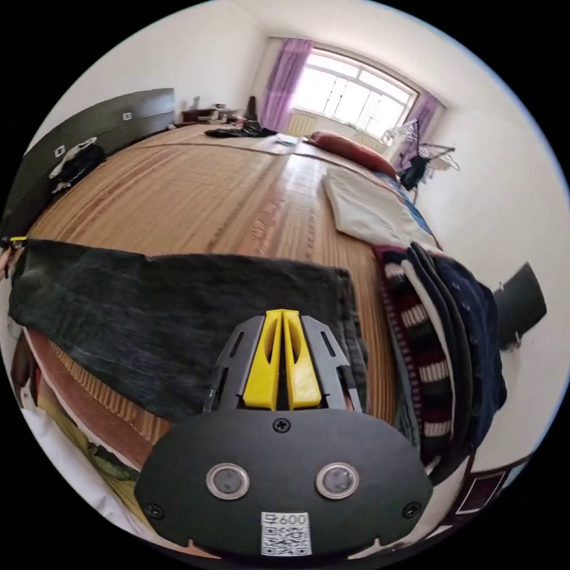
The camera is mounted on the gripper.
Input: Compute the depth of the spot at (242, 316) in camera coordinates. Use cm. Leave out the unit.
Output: 19.8
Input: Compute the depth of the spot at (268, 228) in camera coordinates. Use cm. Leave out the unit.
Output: 31.1
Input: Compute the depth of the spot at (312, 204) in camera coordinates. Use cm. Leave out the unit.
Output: 39.6
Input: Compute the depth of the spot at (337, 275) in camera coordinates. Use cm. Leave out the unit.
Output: 26.2
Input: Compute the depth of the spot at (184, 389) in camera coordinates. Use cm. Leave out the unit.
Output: 14.2
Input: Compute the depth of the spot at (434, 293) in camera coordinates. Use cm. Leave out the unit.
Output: 17.3
